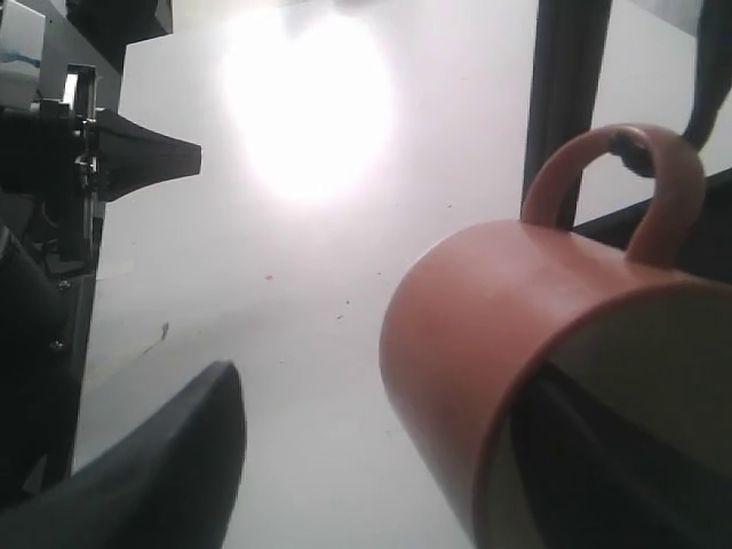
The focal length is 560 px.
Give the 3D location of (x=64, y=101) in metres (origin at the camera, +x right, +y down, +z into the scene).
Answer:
(-0.196, -0.098, 0.373)

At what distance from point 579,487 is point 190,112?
67.4cm

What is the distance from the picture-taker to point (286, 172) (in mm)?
569

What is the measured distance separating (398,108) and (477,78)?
0.348 ft

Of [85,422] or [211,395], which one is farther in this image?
[85,422]

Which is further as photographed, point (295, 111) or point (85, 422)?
point (295, 111)

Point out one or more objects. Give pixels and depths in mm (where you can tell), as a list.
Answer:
- rack post (566, 103): 187 mm
- mug (480, 321)

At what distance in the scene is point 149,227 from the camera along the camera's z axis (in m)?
0.53

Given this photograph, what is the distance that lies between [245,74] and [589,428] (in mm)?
723

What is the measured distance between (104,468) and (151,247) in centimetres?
46.2

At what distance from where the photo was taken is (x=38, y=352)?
403 mm

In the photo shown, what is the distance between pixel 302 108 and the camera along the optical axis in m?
0.66

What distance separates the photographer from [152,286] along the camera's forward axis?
0.47 metres

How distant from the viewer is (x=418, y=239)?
476 mm

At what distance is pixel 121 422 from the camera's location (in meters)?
0.38

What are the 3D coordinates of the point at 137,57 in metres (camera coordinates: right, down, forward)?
(-0.321, -0.273, 0.807)

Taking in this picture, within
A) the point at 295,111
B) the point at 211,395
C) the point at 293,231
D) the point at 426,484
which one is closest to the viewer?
the point at 211,395

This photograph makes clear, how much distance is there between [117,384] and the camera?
1.319 feet
